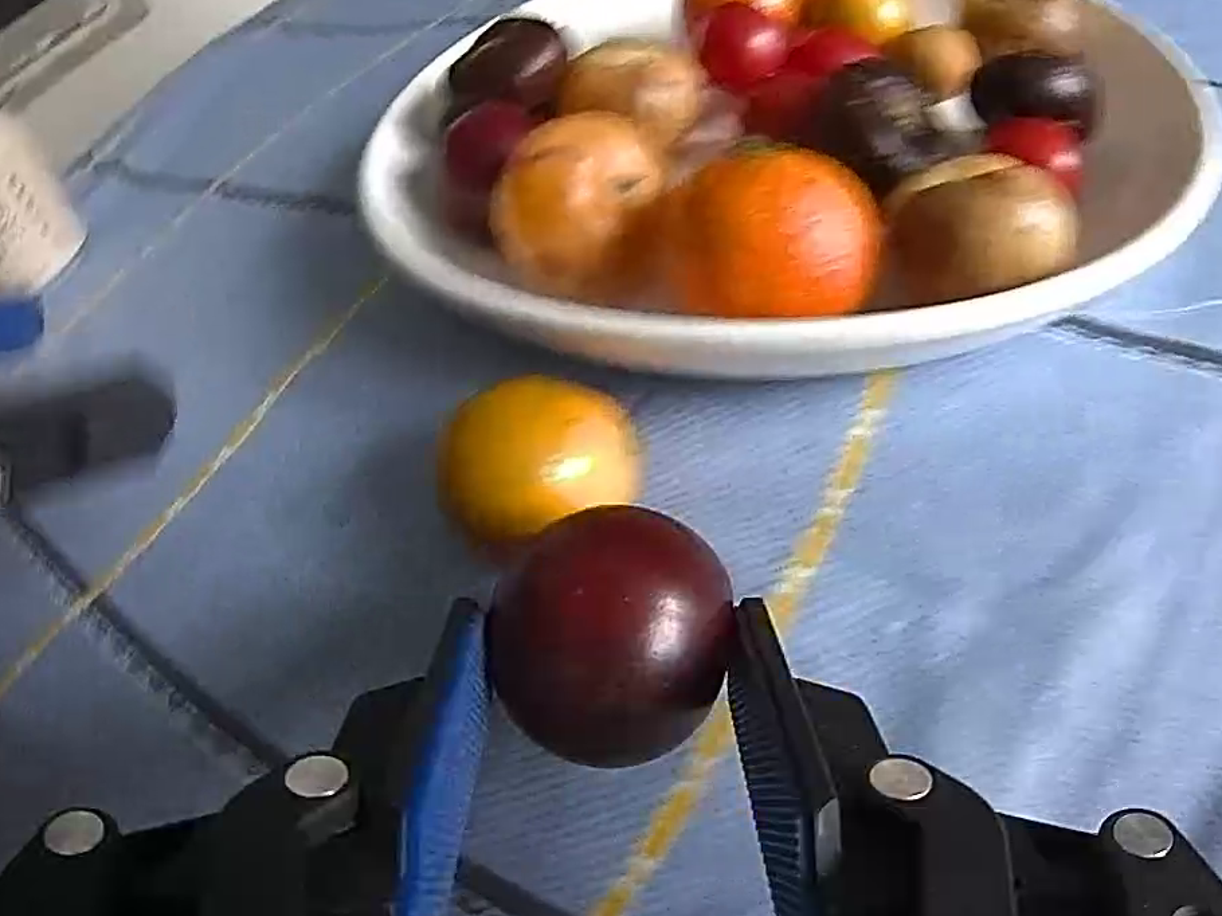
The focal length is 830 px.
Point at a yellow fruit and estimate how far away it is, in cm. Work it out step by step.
Position in the image: (537, 455)
Endpoints: (440, 495), (627, 417)
Span in the image = sqrt((627 - 440)**2 + (495 - 417)**2) = 203 px
Physical span ~ 3.8 cm
Distance = focal length * physical span / span in the image = 830 * 3.8 / 203 = 15.5 cm
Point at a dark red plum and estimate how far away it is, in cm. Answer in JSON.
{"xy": [611, 654], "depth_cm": 11.1}
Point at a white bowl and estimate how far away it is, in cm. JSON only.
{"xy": [1166, 204], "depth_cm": 15.4}
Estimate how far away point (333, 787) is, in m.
0.07
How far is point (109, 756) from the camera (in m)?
0.15
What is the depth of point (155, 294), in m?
0.29
